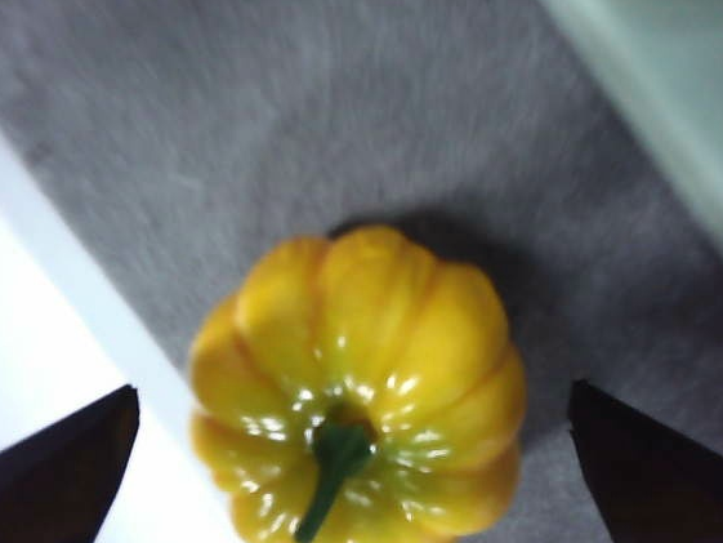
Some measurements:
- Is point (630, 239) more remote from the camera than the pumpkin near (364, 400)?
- Yes
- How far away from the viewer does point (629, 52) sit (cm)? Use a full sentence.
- From where the picture was taken, point (629, 52) is about 13.8 centimeters away.
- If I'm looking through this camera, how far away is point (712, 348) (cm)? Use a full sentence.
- The range from the camera to point (712, 348) is 15.4 centimeters.
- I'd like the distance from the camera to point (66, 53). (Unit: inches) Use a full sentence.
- In camera coordinates, point (66, 53) has a depth of 6.8 inches.
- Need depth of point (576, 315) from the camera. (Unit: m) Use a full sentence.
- In this image, the depth of point (576, 315) is roughly 0.159 meters.
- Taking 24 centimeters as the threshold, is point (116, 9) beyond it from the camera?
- No
